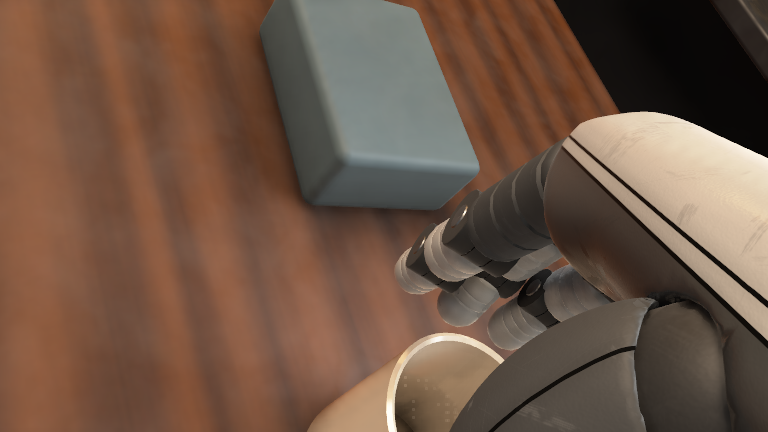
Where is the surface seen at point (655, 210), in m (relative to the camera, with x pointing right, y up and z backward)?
(0.047, 0.001, -0.117)

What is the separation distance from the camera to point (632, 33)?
3.360 feet

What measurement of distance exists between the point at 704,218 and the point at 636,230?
15 millimetres

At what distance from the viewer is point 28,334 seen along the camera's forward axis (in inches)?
12.46

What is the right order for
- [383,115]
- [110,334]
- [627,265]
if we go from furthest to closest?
[383,115] > [110,334] > [627,265]

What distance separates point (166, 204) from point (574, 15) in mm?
896

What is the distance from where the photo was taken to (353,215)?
0.467m

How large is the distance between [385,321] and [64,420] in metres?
0.196

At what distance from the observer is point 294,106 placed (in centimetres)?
45.5

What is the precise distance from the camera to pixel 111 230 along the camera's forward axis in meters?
0.366

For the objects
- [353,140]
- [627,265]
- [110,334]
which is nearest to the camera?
[627,265]

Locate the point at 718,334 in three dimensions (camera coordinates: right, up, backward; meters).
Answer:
(0.047, -0.017, -0.094)

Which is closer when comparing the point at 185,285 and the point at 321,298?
the point at 185,285

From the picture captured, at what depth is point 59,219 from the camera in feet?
1.160

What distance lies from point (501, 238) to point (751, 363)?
0.121 meters

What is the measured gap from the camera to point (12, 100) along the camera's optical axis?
374 mm

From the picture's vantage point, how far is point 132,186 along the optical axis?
387 mm

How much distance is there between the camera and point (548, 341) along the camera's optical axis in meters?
0.110

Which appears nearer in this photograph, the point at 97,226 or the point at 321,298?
the point at 97,226

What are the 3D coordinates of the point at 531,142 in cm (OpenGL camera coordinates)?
(14.0, 7.0, -63.8)

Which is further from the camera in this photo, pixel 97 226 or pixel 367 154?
pixel 367 154

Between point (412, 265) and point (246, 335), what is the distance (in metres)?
0.156

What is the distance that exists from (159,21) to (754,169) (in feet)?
1.421
